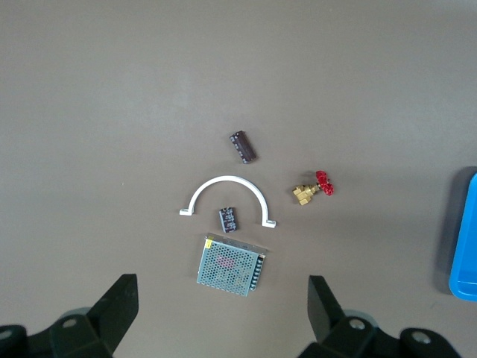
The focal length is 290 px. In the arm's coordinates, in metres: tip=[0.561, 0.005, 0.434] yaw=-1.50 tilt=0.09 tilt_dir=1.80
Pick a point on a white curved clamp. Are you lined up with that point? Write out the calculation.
White curved clamp: at (188, 212)
Spot straight below the gripper: (255, 191)
Error right in the image ≈ -0.139 m
Error up in the image ≈ -0.041 m
Image right, in the arm's axes = (cos(yaw), sin(yaw)) = (cos(-1.50), sin(-1.50)) = (0.071, -0.997)
Image up, in the arm's axes = (-sin(yaw), cos(yaw)) = (0.997, 0.071)
Move = error right × image right + error up × image up = -0.139 × (0.071, -0.997) + (-0.041) × (0.997, 0.071) = (-0.051, 0.136) m
Goal = tip + move = (0.561, 0.005) + (-0.051, 0.136) = (0.510, 0.141) m
Length of the move = √((-0.051)² + 0.136²) = 0.145 m
Lined up (within 0.02 m)? 0.145 ≥ 0.02, so no
